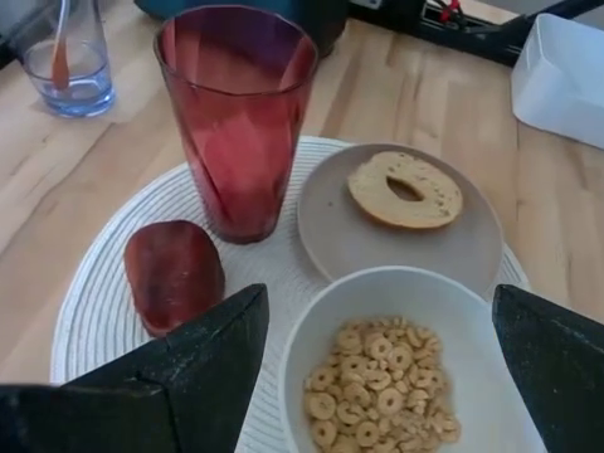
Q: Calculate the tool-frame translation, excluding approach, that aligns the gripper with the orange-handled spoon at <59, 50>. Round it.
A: 25cm to the left / 8cm up
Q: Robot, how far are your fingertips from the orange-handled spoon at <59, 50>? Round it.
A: approx. 38cm
